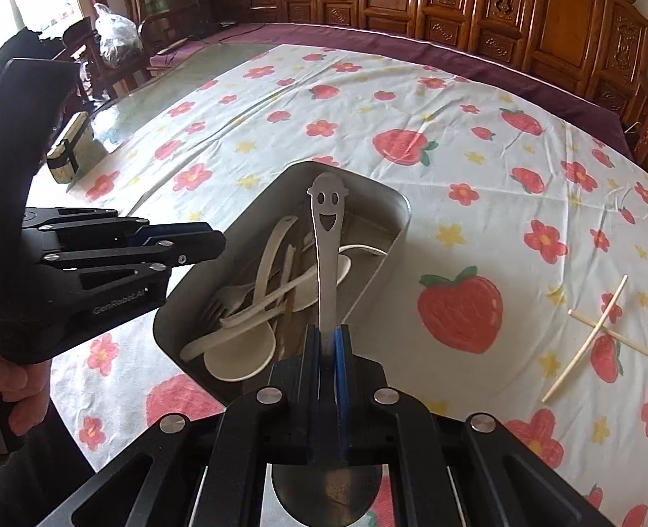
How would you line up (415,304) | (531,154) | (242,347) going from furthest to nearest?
(531,154) → (415,304) → (242,347)

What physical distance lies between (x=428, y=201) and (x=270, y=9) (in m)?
1.59

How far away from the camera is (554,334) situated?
0.725 feet

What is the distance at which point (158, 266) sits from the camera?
0.403 ft

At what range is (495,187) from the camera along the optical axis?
322 millimetres

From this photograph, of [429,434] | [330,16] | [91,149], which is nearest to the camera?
[429,434]

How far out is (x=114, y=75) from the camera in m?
1.16

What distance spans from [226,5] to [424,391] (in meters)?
2.06

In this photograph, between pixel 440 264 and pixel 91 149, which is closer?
pixel 440 264

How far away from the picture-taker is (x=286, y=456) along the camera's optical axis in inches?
2.60

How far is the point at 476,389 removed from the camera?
208 mm

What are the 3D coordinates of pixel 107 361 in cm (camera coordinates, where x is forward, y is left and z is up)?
(23.9, 21.2, -9.6)

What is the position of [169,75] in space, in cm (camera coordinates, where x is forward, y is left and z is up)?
(64.2, 41.3, 49.9)

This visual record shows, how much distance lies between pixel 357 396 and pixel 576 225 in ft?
1.21

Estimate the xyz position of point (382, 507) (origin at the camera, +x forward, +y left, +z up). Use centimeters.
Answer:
(16.7, -4.0, -17.2)

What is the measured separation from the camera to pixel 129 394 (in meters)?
0.22

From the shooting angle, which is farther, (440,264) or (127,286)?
(440,264)

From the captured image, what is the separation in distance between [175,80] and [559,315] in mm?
865

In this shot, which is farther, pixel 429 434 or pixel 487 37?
pixel 487 37

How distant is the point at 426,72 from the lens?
1.661ft

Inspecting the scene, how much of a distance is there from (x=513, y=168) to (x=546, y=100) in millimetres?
648

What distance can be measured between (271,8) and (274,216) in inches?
62.29

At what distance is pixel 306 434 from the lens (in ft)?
0.23
